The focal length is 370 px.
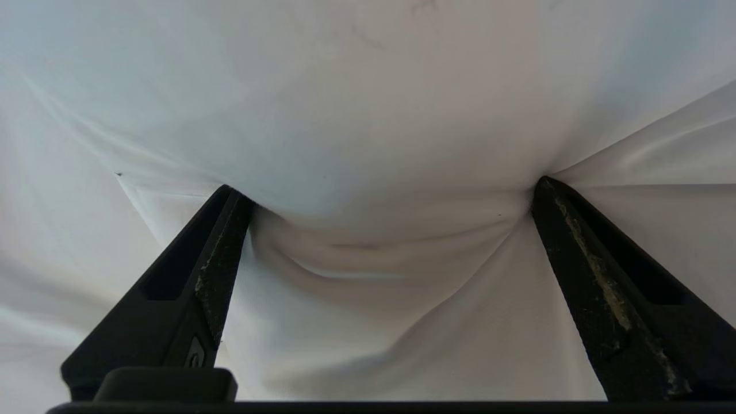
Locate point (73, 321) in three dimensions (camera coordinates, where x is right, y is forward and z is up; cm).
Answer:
(-12.6, 15.6, -4.8)

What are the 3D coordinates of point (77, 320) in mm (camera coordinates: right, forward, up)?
(-124, 156, -48)

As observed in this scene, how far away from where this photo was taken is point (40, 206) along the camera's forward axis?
0.139 m

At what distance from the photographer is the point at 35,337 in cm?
15.4

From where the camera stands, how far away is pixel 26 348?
154 millimetres

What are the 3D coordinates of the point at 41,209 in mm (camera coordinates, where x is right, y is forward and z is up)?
(-125, 139, -1)

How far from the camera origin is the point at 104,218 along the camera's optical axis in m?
0.146

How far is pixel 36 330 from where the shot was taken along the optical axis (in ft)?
0.502

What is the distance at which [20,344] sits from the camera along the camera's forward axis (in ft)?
0.501

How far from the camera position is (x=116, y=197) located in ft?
0.470

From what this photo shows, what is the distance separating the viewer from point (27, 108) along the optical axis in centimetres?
12.7

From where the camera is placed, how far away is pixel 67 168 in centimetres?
13.7
